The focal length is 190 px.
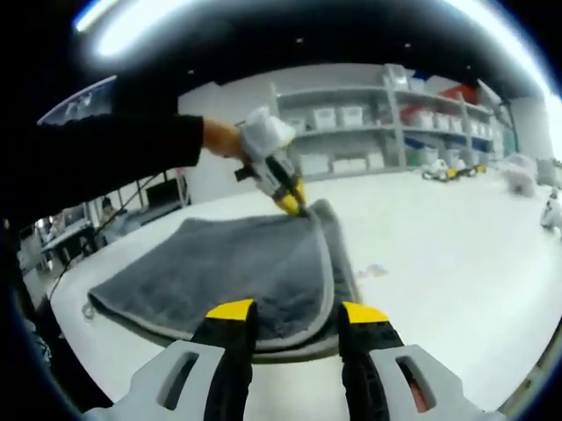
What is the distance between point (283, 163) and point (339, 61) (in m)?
3.094

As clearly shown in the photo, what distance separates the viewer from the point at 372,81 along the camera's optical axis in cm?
225.0

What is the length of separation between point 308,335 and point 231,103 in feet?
10.550

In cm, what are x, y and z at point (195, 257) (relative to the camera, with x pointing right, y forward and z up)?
(-14.7, 24.8, -5.8)

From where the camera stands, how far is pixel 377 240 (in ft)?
0.776

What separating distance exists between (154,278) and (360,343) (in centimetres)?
26.5

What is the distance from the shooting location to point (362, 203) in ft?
1.435

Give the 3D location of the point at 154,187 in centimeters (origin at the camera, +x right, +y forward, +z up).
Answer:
(-295.0, 313.0, 67.6)

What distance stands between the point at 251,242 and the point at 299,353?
190mm

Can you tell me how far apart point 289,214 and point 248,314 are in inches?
11.28

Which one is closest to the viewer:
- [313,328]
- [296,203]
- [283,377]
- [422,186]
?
[283,377]

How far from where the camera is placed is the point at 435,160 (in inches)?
81.13

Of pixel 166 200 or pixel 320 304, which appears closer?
pixel 320 304

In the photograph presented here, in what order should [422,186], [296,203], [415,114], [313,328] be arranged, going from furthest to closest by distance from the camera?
[415,114]
[422,186]
[296,203]
[313,328]

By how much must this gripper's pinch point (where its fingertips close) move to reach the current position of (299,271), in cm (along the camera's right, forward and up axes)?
(-0.6, 4.0, 0.7)

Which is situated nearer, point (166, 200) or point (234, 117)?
point (234, 117)

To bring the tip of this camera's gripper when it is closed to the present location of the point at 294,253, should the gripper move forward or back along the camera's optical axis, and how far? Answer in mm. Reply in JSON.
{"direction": "forward", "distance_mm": 78}

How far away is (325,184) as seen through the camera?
0.945m

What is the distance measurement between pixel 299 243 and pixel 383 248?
10.6 cm

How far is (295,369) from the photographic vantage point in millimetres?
86

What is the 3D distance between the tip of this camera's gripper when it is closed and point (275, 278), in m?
0.047

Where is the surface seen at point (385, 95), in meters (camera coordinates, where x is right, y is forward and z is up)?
(1.269, 1.947, 1.725)

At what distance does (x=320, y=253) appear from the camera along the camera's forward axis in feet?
0.624

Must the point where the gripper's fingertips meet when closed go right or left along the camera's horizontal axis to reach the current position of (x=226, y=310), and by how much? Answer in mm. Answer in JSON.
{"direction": "left", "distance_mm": 48}

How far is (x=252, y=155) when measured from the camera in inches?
11.06

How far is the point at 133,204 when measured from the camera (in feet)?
11.065

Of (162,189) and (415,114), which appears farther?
(162,189)
